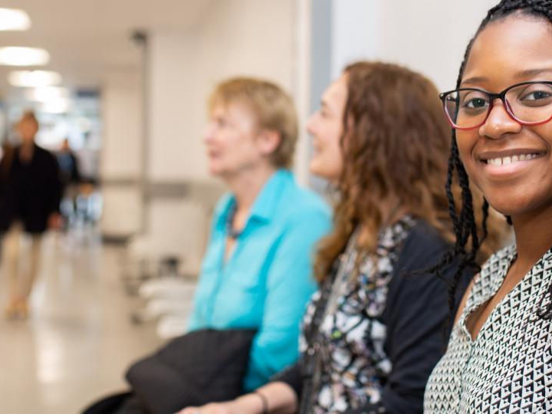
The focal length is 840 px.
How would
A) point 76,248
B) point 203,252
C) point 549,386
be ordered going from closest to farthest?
point 549,386 < point 203,252 < point 76,248

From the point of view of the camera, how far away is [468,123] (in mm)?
1020

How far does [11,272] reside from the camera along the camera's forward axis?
6796mm

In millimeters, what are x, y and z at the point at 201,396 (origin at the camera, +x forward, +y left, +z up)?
(1936, 171, -436)

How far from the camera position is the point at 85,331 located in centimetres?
612

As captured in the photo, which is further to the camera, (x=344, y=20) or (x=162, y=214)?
(x=162, y=214)

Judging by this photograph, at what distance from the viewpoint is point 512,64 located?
952 mm

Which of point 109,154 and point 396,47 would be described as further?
point 109,154

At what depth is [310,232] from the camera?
2.20 metres

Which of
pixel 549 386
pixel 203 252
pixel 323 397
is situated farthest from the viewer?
pixel 203 252

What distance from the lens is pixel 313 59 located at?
3.13m

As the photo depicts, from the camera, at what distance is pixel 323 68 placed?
10.2 feet

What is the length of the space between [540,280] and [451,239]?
63cm

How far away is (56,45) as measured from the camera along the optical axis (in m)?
9.88

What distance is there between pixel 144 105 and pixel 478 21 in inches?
291

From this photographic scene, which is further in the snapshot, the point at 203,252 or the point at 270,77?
the point at 203,252

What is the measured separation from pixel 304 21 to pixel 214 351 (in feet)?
5.46

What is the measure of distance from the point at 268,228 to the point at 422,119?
2.31 feet

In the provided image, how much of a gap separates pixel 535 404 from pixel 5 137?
8.22 meters

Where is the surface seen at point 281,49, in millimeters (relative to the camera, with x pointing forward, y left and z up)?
(4414, -31, 827)

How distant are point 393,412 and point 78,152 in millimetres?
14952

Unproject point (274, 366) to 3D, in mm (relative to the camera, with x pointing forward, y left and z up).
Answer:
(2051, 4, -390)

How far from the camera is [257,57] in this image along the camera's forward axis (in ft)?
16.5
